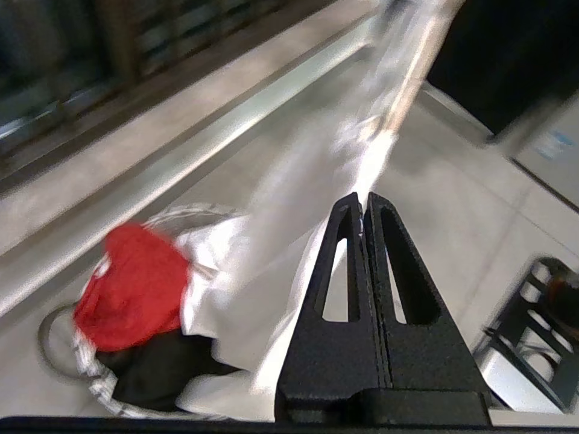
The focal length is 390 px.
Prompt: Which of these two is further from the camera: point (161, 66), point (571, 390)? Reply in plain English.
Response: In this photo, of point (161, 66) and point (571, 390), the more distant one is point (161, 66).

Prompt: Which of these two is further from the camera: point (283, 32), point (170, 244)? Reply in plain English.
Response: In this photo, of point (283, 32) and point (170, 244), the more distant one is point (283, 32).

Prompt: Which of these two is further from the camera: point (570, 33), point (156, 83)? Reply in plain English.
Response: In this photo, of point (570, 33) and point (156, 83), the more distant one is point (156, 83).

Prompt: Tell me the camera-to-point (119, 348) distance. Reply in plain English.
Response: The camera is separated from point (119, 348) by 63.8 centimetres.

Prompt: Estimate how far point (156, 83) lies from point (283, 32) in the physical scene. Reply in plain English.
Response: The distance of point (283, 32) from point (156, 83) is about 41.0 centimetres.

